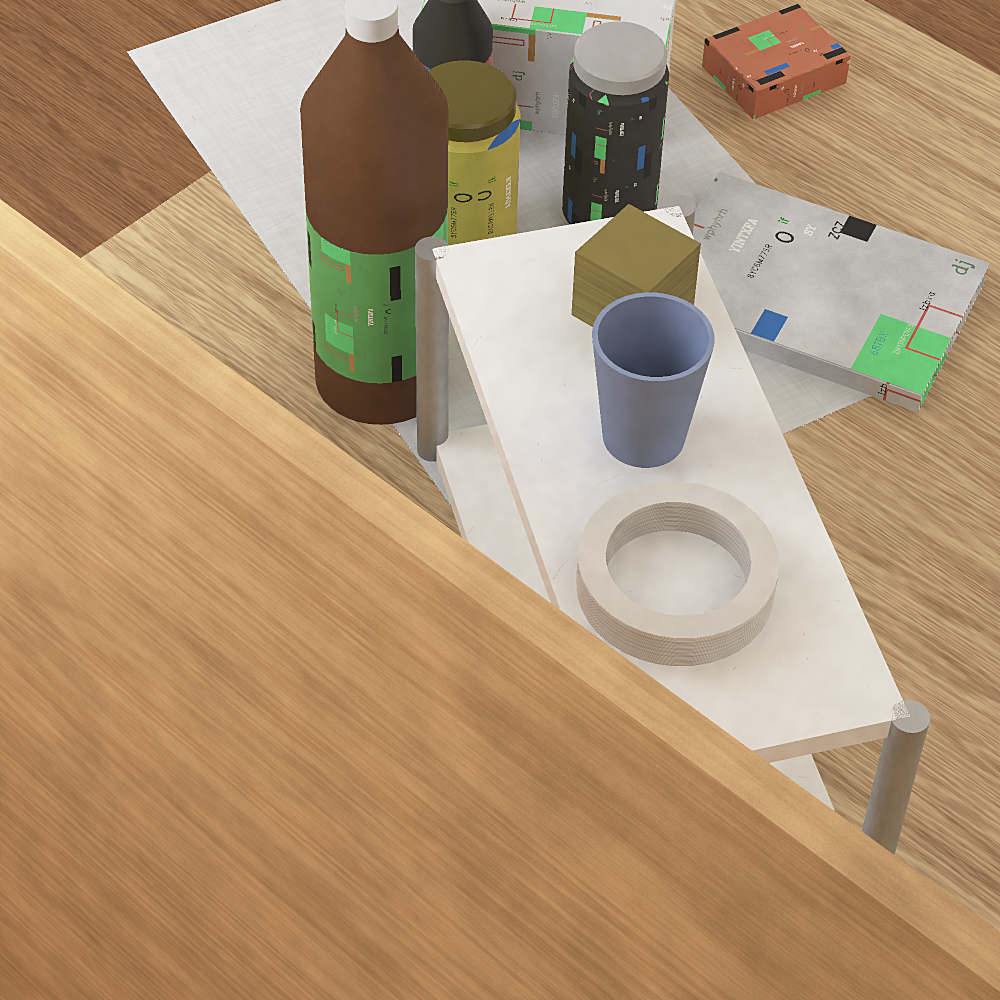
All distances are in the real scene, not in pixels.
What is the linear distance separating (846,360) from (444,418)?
0.908ft

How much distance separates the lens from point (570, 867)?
1087mm

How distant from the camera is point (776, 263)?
1.70 meters

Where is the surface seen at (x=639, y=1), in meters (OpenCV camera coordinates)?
(0.099, -0.354, 1.758)

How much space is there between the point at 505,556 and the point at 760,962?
0.55m

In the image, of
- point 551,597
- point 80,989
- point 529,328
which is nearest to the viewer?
point 551,597

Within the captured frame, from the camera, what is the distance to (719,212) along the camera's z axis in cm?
173.2

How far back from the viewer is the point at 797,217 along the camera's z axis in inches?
68.12

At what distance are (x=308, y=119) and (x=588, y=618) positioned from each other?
0.37 meters

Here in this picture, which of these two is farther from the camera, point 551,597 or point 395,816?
point 551,597

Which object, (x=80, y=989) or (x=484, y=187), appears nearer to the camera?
(x=484, y=187)

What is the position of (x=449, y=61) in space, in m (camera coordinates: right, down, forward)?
(-0.035, -0.301, 1.698)

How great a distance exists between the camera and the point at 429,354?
60.00 inches

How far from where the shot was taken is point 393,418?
1618 millimetres

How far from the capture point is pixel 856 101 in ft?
6.03

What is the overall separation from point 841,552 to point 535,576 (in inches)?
7.76

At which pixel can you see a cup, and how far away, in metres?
[649, 348], 1.357 metres

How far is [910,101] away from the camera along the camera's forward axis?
6.029 feet
